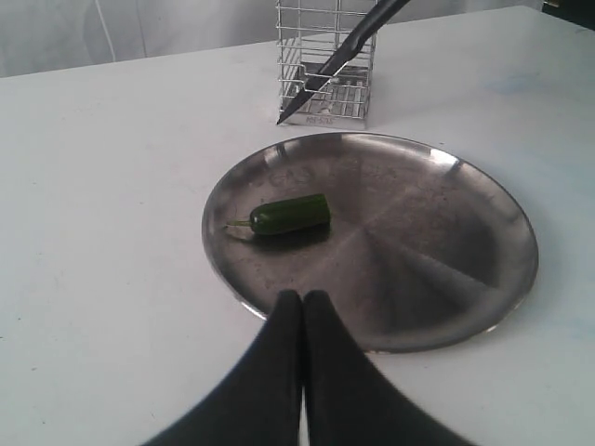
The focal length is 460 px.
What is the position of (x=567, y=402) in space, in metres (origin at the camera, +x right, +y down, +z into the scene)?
(0.151, 0.112, 0.258)

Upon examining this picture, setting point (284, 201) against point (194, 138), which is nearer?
point (284, 201)

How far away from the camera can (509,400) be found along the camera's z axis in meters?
0.259

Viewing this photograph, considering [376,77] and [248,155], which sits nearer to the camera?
[248,155]

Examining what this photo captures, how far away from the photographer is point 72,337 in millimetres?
290

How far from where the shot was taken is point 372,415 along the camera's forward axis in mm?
66

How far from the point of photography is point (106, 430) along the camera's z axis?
243 mm

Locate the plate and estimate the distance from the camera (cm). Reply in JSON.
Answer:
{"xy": [418, 242], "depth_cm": 36.1}

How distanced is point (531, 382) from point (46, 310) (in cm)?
30.6

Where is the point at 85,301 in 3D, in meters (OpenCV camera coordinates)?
(-0.143, 0.067, 0.314)

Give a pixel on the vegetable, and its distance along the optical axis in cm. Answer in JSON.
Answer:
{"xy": [290, 214], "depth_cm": 35.6}

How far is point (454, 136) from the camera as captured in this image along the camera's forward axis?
20.15 inches

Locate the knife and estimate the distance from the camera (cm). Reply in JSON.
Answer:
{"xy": [339, 58], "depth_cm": 47.2}

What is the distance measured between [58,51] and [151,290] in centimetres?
53.5

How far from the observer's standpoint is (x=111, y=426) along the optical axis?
246mm

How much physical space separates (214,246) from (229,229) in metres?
0.028

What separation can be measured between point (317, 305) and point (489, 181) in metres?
0.350

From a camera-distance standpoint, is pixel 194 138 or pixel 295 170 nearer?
pixel 295 170

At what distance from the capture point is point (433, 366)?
0.276m

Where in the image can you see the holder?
(307, 38)

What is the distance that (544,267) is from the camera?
0.344 meters
